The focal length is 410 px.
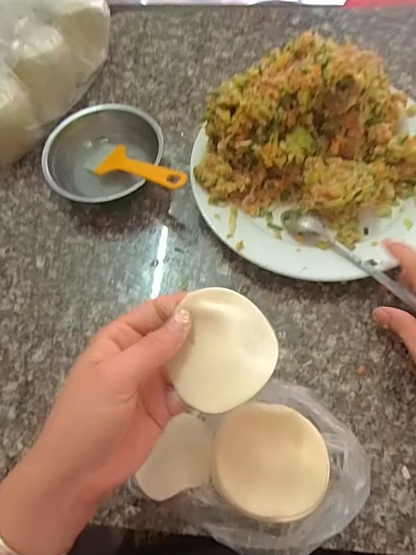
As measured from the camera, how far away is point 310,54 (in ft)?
1.161

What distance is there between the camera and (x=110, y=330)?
253 millimetres

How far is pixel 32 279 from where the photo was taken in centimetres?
40.5

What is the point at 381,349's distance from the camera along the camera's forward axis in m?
0.350

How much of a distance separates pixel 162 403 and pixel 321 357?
158 millimetres

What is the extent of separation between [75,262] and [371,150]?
304 mm

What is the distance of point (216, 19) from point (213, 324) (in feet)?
1.561

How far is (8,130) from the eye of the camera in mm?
431

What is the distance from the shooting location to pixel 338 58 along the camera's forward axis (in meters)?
0.341

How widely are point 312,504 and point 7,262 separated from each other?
13.73 inches

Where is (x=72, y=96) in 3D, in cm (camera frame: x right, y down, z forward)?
(-16.1, -21.5, 49.1)

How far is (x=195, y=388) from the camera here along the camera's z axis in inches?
9.36

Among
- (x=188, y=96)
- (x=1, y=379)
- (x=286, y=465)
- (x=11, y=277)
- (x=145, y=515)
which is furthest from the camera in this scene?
(x=188, y=96)

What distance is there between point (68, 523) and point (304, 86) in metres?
0.356

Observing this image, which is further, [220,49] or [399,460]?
[220,49]

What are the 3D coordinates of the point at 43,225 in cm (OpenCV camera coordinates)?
(-17.2, -5.4, 43.0)

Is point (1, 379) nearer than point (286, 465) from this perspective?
No

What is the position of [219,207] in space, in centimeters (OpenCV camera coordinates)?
(1.1, -6.6, 39.5)

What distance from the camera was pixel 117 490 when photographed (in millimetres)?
321

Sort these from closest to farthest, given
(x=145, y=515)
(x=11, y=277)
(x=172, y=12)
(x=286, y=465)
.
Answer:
(x=286, y=465) < (x=145, y=515) < (x=11, y=277) < (x=172, y=12)

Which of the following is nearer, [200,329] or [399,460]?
[200,329]

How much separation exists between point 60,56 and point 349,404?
1.499ft

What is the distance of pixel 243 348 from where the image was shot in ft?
0.756
